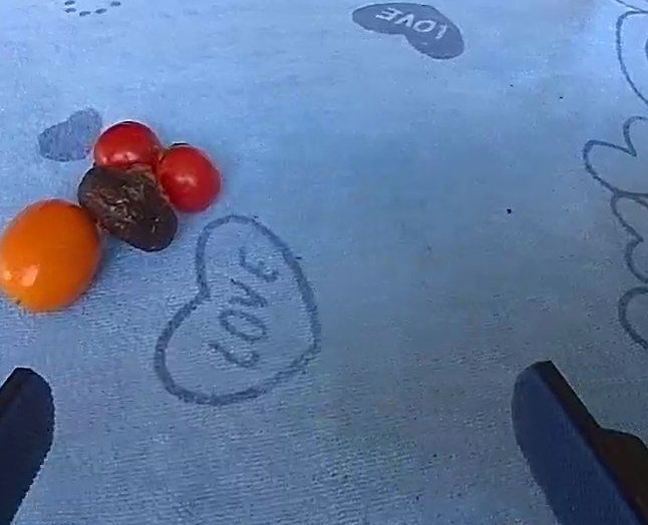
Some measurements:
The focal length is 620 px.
Which of these is closer to the viewer: the spot at pixel x=365, y=348 or the spot at pixel x=600, y=3?
the spot at pixel x=365, y=348

Give me the range from the camera to the spot at pixel x=223, y=102. (Unit: millimeters)
295 mm

For this image, determine the depth of the spot at pixel x=388, y=470. (Unit: millimeters)
186 mm

Say the depth of the spot at pixel x=178, y=256. (Unit: millimeters)
232 mm

How far does the camera sit from the spot at pixel x=131, y=1 (millimeters)?
366 mm

I want to know how far the spot at pixel x=102, y=390 is from the camera. (Unit: millimeters)
192 mm

If you measured straight from the spot at pixel x=365, y=348 to the spot at pixel x=102, y=390 with a ruler, what would you get (millimeters)?
91 mm

